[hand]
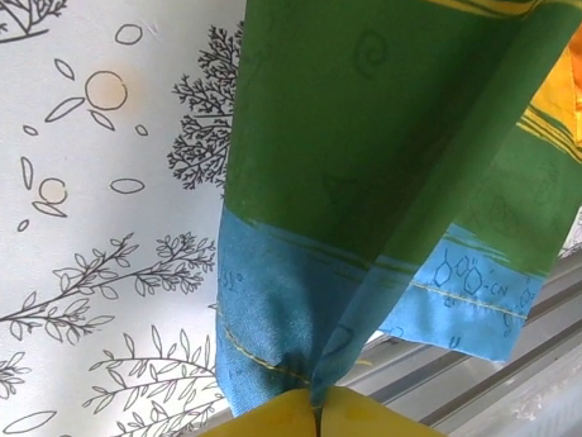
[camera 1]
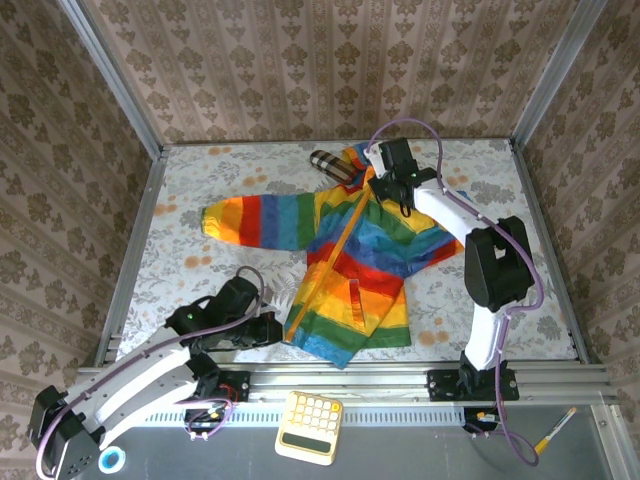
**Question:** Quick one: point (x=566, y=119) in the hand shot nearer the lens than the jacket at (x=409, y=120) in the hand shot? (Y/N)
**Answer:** N

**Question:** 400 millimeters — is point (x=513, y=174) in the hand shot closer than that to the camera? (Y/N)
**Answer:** Y

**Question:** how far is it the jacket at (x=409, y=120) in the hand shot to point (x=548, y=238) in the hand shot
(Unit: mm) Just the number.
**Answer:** 132

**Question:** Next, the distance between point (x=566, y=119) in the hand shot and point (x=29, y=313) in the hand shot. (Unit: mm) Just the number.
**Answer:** 203

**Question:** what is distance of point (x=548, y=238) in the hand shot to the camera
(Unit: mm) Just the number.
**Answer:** 201

